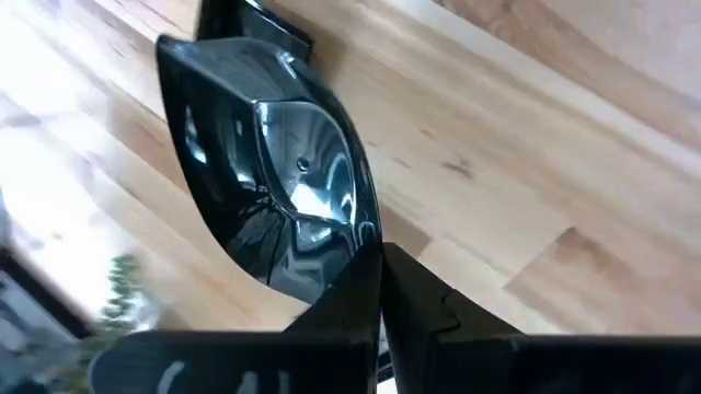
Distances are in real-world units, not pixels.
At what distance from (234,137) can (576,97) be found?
123 millimetres

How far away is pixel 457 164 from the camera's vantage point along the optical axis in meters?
0.15

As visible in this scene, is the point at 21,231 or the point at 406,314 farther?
the point at 21,231

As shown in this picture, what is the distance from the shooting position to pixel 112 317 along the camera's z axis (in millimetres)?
364

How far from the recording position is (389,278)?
0.09 metres

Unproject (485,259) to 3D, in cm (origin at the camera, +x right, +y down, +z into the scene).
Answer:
(6.2, 2.8, 16.6)

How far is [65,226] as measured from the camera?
0.35 m

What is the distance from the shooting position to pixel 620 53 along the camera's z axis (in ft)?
0.38

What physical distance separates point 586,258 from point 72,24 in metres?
0.33

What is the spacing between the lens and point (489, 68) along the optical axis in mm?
135

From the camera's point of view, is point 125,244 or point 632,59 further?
point 125,244

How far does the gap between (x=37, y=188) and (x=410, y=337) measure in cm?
43.2

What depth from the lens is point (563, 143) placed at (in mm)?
134

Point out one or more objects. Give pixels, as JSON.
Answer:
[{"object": "rounded plate", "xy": [274, 174]}]

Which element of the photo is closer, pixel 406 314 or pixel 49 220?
pixel 406 314

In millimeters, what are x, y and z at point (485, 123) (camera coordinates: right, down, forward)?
(54, -31, 143)

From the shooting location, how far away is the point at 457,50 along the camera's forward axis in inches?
5.40

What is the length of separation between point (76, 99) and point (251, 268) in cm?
23.0
